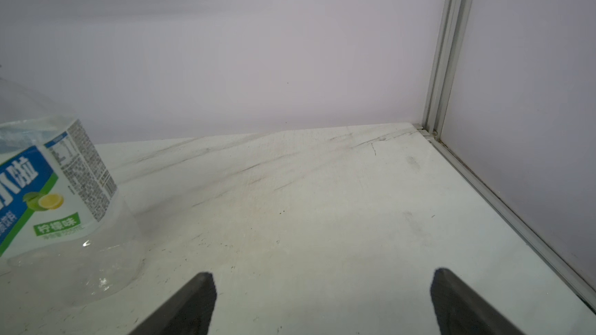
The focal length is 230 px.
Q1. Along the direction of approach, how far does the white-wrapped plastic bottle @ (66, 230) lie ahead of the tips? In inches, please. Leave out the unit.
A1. 2.5

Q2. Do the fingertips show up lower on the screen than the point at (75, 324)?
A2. no

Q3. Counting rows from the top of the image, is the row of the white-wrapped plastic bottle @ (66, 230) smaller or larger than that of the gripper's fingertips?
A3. smaller

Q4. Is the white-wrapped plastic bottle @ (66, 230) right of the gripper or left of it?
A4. left

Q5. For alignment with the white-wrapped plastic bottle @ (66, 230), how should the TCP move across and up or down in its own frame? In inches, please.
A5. 7.3 to the left; 1.4 down

